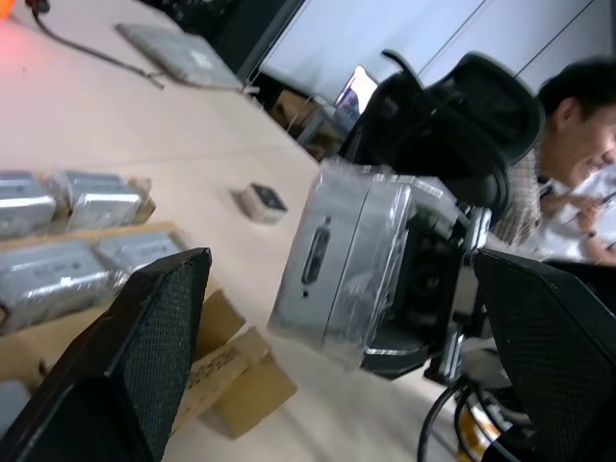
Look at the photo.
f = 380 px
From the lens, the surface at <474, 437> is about 329 millimetres away.
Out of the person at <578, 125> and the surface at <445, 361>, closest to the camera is the surface at <445, 361>.
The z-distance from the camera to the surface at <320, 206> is 100 millimetres.
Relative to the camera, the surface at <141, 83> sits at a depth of 447 millimetres.
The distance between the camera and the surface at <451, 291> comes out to 139 millimetres.
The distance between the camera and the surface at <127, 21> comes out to 562 millimetres.
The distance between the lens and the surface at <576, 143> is 875 millimetres.
